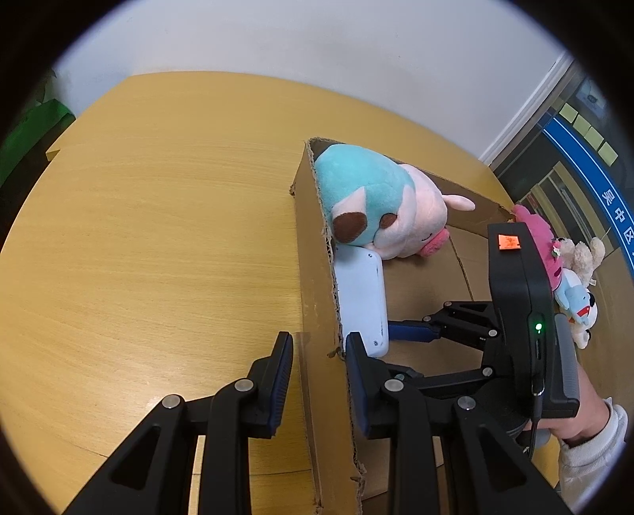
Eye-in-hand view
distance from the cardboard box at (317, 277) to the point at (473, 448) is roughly 15 cm
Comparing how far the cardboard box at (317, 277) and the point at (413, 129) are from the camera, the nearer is the cardboard box at (317, 277).
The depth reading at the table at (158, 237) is 20 cm.
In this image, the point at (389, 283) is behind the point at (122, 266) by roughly 8 cm.
